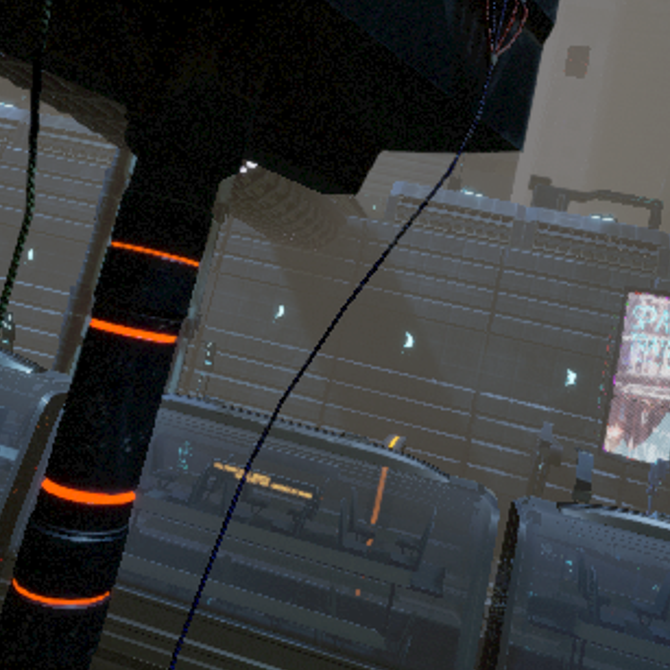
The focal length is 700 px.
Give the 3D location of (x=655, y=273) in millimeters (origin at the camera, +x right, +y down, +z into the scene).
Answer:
(13161, -2630, 27957)

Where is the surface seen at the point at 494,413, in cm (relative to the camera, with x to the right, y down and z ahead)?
(644, 290, 2864)

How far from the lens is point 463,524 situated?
2900cm

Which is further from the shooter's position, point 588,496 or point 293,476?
point 293,476

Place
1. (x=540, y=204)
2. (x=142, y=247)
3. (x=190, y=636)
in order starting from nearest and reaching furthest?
(x=142, y=247)
(x=190, y=636)
(x=540, y=204)

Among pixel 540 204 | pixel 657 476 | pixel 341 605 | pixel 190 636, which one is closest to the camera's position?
pixel 190 636

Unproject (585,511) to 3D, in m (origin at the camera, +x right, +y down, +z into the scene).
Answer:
(4.30, 2.88, 12.40)

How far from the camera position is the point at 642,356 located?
91.3 feet

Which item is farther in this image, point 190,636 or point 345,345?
point 345,345

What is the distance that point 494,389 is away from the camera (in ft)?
94.7

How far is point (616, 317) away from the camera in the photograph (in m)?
27.7

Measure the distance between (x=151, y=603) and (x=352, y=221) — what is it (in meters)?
20.0

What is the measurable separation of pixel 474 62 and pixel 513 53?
31 centimetres

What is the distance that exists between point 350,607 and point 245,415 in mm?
4318

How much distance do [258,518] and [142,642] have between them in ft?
9.05

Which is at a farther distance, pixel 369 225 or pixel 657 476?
pixel 369 225

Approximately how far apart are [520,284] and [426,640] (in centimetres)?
1725

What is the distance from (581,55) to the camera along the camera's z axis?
2024 inches

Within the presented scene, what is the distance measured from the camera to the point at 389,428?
96.5 feet

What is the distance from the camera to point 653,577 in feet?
81.8

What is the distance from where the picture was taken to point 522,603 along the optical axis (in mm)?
23699

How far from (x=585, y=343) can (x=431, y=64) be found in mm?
27588

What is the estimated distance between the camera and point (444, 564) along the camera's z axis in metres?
26.1
